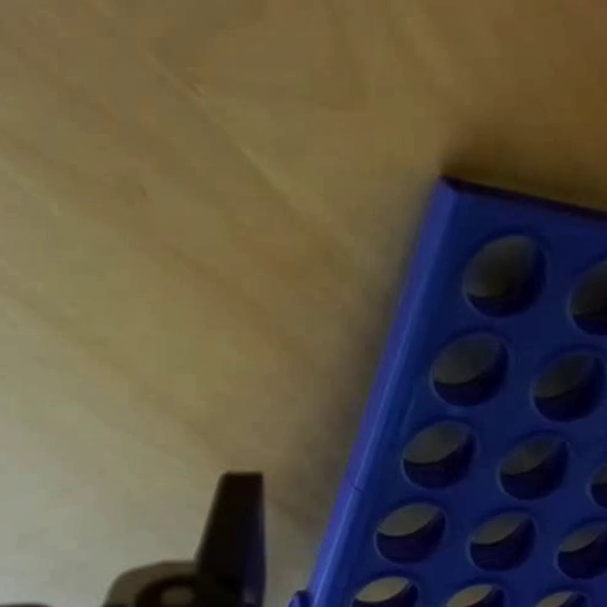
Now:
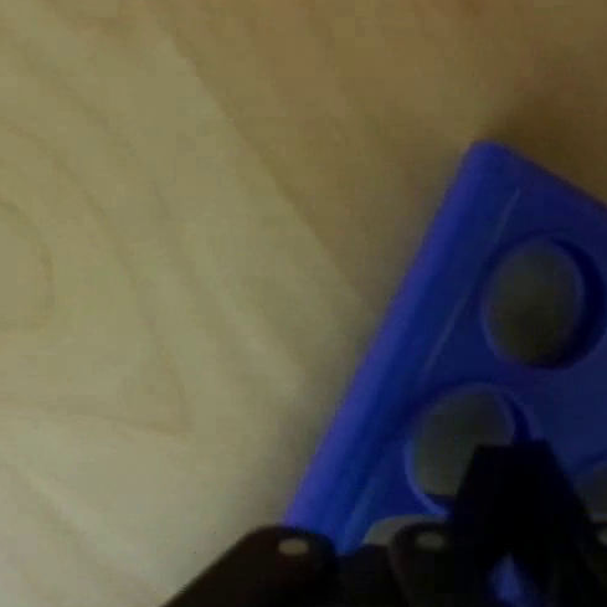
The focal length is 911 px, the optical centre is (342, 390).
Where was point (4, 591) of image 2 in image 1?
[221, 237]
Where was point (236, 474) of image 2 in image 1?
[398, 142]
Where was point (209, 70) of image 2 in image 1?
out of view
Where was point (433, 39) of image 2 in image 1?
out of view
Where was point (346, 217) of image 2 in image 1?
out of view
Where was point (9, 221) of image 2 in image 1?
out of view
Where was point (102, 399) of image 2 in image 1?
[298, 84]
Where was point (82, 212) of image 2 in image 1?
out of view
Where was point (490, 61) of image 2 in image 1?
out of view
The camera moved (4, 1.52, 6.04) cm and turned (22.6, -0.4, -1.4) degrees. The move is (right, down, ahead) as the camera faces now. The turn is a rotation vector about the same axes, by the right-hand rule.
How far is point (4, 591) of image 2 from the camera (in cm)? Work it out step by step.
Match in image 1: (221, 237)
Lens distortion: small
Corrected for the turn = (221, 237) rotated by (-22.6, 0.4, 1.4) degrees = (225, 598)
Parallax in x = 225 - 4 = 221 px
Pixels from centre = 225 - 342 = -117 px
Depth = (focal length * move right - pixels from centre * move ahead) / parallax = (911 * 4 - (-117) * 6.04) / 221 = (3644 - (-706.68)) / 221 = 4350.68 / 221 = 19.7 cm
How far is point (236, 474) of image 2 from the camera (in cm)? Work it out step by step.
Match in image 1: (398, 142)
Lens distortion: small
Corrected for the turn = (398, 142) rotated by (-22.6, 0.4, 1.4) degrees = (404, 509)
Parallax in x = 404 - 236 = 168 px
Pixels from centre = 404 - 342 = 62 px
Depth = (focal length * move right - pixels from centre * move ahead) / parallax = (911 * 4 - 62 * 6.04) / 168 = (3644 - 374.48) / 168 = 3269.52 / 168 = 19.5 cm
